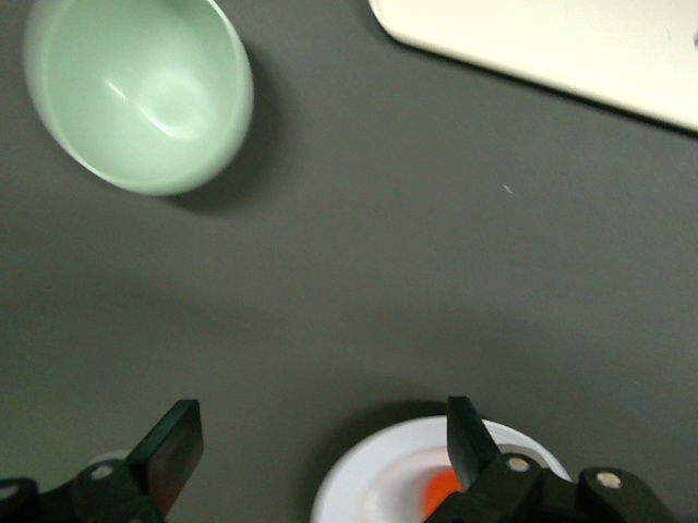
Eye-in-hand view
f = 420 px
How far left or right of the fingertips is the plate located at (377, 485)?
Probably 3cm right.

As viewed from the wrist camera, by how much is the plate located at (377, 485) above or below the gripper's line?
That's 14cm down, gripper frame.

Determine if the end effector, advanced 33cm along its pointing direction, would still be short of the plate located at (377, 485). Yes or no?
No

